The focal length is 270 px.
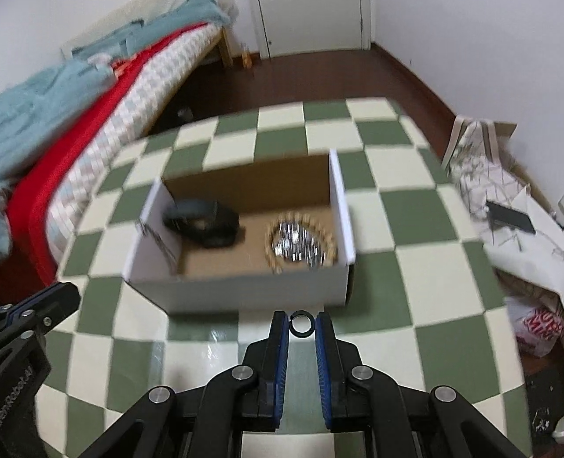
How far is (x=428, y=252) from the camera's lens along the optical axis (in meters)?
0.24

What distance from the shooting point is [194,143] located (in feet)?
1.40

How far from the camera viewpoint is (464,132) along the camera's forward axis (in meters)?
0.58

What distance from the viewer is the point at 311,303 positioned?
220 millimetres

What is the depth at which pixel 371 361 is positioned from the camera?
19.1cm

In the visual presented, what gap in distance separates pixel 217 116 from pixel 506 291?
1.53 meters

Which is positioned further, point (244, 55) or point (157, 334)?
point (244, 55)

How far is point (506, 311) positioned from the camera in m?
0.18

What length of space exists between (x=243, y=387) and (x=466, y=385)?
8.07 inches

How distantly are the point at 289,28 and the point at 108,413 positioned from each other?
242.9cm

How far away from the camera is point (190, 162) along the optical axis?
0.39 meters

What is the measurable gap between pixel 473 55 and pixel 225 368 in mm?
1270

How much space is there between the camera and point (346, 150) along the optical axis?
0.35 m

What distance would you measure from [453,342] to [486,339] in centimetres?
3.7

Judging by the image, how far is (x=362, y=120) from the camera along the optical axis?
39.2 centimetres

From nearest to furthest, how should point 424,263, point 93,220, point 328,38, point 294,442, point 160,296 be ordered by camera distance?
point 294,442, point 160,296, point 424,263, point 93,220, point 328,38

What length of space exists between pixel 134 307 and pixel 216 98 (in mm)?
1646

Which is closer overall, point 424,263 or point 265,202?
point 424,263

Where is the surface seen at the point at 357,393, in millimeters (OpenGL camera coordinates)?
(20, -45, -63)

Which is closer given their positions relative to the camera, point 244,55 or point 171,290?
point 171,290

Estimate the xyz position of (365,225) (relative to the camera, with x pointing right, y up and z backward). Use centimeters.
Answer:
(8.6, 0.5, -27.1)

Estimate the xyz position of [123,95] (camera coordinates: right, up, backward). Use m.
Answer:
(-0.500, 0.425, -0.669)

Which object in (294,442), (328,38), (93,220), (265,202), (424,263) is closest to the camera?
(294,442)
